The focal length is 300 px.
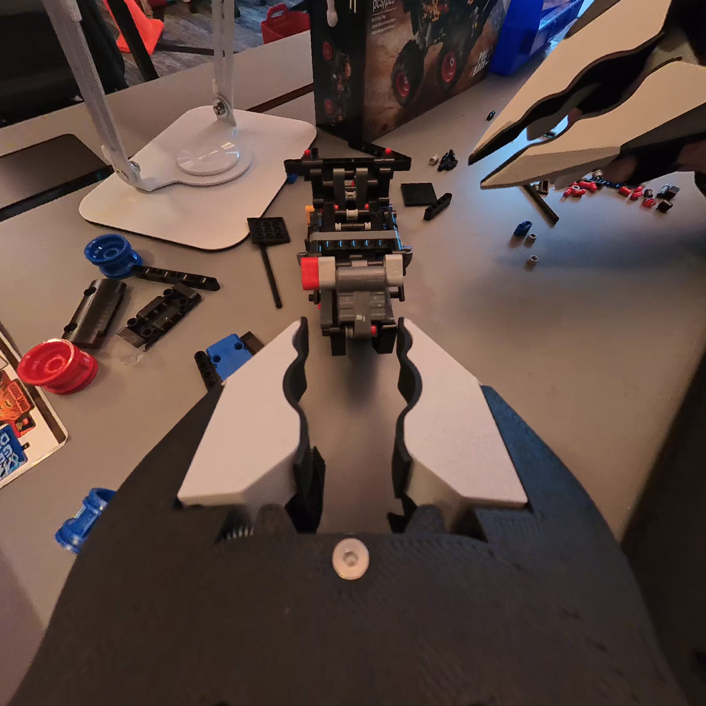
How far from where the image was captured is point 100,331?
206 mm

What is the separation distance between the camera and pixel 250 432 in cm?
7.6

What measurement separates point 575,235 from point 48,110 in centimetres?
147.3

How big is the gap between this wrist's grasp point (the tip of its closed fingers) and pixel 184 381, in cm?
12.6

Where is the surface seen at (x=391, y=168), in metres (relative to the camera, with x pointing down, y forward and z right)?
(-0.131, 0.210, 0.027)

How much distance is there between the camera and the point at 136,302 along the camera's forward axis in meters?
0.23

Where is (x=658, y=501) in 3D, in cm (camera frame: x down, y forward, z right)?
(7.9, 15.6, 16.1)

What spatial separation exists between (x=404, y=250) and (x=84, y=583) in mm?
175

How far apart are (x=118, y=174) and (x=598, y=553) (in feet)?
1.29

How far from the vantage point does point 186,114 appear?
0.36 m

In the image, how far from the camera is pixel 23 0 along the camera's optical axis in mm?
764

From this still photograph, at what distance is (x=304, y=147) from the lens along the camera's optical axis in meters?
0.33

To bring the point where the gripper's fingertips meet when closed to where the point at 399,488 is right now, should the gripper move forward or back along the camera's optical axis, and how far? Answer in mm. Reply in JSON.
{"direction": "back", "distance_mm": 73}

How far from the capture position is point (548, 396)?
196 mm

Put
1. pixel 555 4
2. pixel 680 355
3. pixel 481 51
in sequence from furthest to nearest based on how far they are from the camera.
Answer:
pixel 555 4, pixel 481 51, pixel 680 355

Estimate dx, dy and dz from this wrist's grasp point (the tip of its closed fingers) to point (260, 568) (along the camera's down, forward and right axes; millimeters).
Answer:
(50, -104, -15)

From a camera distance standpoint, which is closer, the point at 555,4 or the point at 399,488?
the point at 399,488

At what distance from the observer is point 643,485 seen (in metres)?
0.17

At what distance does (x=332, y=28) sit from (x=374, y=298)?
300 mm

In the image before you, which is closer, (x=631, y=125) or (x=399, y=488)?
(x=399, y=488)

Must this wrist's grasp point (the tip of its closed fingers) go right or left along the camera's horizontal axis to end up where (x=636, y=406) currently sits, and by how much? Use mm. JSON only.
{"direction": "right", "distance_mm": 185}

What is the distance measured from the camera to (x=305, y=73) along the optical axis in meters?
0.43

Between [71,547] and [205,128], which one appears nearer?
[71,547]

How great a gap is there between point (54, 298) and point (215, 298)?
0.12 m

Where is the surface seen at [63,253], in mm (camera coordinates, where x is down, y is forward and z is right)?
(-85, 252, -246)

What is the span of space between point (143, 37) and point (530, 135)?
3.37 metres

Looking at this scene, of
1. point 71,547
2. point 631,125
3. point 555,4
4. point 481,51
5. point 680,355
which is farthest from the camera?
point 555,4
